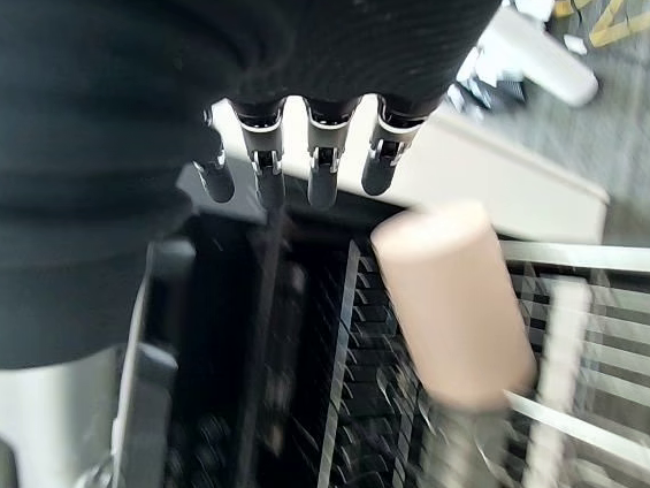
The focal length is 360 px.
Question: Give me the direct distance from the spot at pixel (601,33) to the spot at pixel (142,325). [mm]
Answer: 912 millimetres

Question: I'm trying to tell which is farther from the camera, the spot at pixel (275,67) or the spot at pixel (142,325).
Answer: the spot at pixel (142,325)

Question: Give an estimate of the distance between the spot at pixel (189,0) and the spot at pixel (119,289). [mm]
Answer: 44 millimetres

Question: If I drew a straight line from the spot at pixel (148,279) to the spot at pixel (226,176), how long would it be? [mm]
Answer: 126 millimetres

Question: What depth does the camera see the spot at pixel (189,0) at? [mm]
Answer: 46 millimetres

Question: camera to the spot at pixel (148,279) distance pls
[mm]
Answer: 240 millimetres

